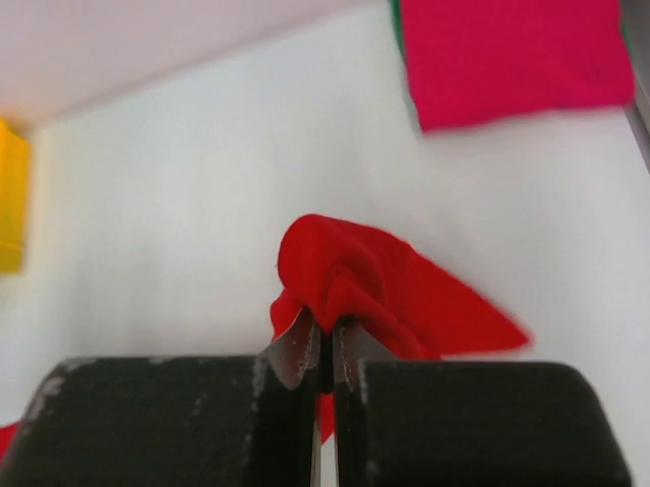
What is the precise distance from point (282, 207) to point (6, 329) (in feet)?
1.496

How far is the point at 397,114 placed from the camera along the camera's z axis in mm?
461

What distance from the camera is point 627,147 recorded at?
388mm

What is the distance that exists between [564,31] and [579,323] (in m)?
0.303

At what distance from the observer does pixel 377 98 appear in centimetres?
47.3

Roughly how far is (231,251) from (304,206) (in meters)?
0.107

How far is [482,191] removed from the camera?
416mm

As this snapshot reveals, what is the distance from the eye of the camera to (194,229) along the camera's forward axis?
505 mm

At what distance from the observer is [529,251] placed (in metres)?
0.395

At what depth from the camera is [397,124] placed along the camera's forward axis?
1.501 feet

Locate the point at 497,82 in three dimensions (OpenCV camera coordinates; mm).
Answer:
(183, -171, 411)

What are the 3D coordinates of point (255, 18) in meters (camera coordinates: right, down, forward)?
(-0.092, -0.301, 0.522)

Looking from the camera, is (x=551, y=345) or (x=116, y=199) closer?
(x=551, y=345)

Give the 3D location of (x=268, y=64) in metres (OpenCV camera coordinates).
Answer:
(-0.077, -0.241, 0.527)

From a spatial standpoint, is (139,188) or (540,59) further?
(139,188)

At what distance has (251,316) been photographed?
1.511 ft

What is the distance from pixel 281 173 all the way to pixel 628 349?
1.335ft

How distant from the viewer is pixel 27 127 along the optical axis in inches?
24.84

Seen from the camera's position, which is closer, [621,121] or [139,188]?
[621,121]

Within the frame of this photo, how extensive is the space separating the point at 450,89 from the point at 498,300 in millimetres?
228

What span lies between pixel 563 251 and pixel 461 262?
0.325ft
